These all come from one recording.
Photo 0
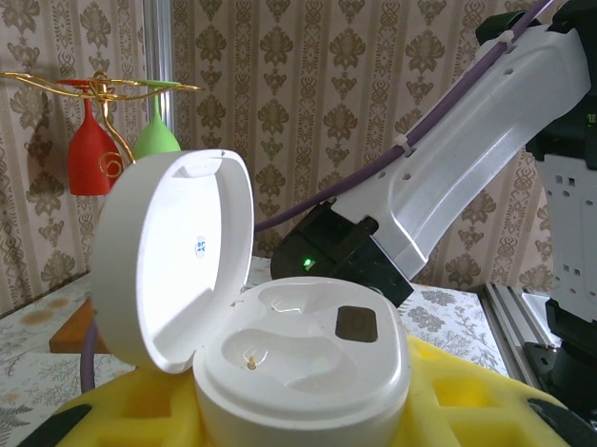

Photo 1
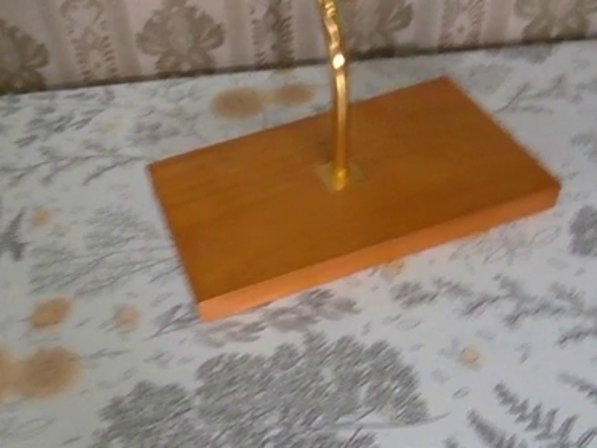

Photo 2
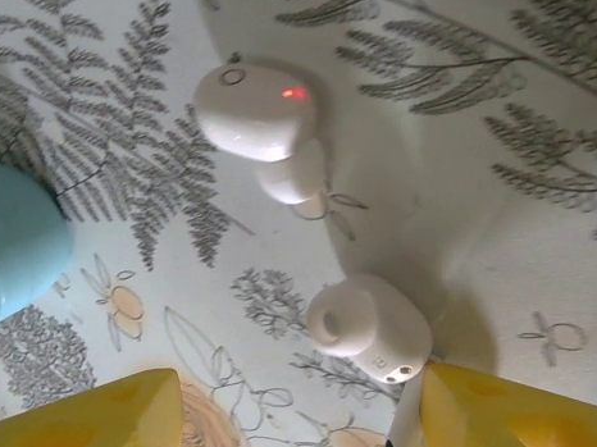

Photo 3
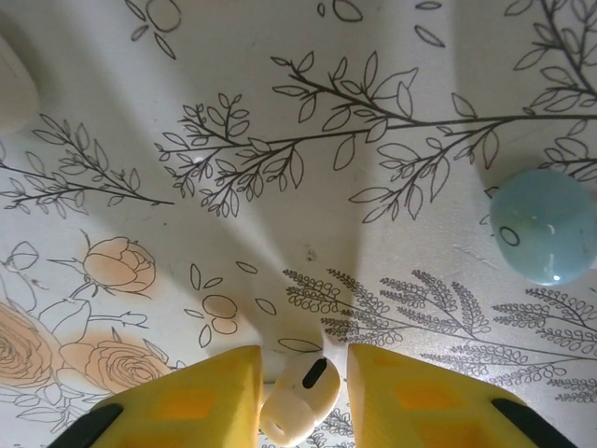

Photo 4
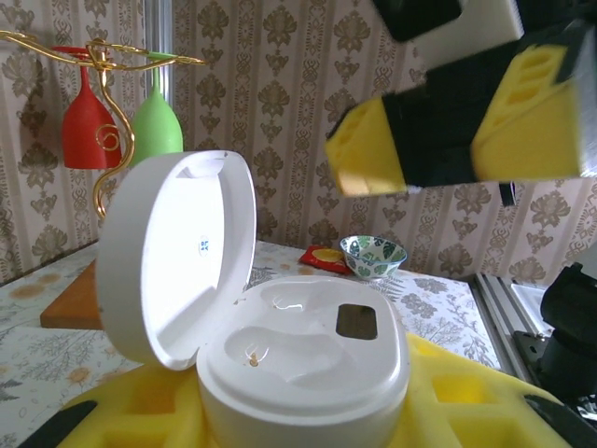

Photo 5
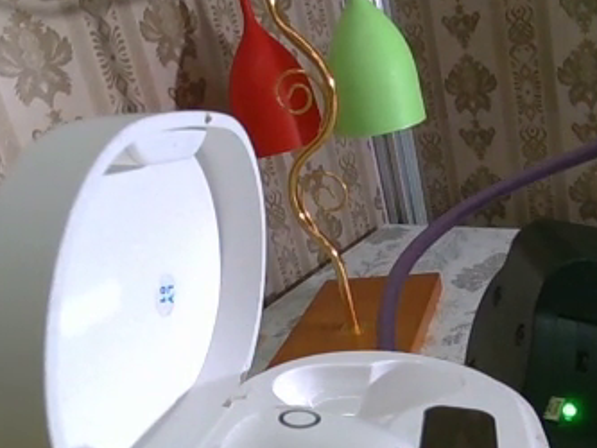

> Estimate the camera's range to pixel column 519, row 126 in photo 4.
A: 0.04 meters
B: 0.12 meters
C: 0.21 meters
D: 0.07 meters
B: 0.12 meters
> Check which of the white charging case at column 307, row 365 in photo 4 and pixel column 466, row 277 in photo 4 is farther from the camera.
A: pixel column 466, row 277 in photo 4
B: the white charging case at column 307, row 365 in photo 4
A: pixel column 466, row 277 in photo 4
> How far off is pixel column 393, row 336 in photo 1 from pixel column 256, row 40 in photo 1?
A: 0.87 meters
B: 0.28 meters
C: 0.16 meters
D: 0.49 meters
B: 0.28 meters
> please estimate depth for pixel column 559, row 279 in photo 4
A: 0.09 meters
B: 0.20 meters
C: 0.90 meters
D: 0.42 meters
D: 0.42 meters
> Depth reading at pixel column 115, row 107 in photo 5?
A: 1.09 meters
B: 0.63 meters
B: 0.63 meters
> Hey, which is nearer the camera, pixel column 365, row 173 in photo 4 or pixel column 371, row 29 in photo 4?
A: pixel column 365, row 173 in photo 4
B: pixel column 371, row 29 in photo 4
A: pixel column 365, row 173 in photo 4
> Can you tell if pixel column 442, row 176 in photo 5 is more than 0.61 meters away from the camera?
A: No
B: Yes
B: Yes
